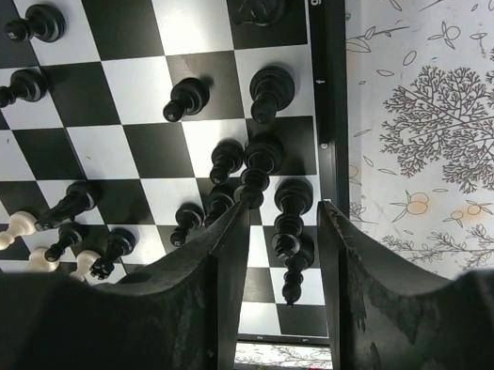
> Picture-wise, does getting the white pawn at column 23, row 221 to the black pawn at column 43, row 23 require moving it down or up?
up
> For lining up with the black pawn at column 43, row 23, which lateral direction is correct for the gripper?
left
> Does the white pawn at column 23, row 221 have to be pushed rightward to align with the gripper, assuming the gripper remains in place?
Yes
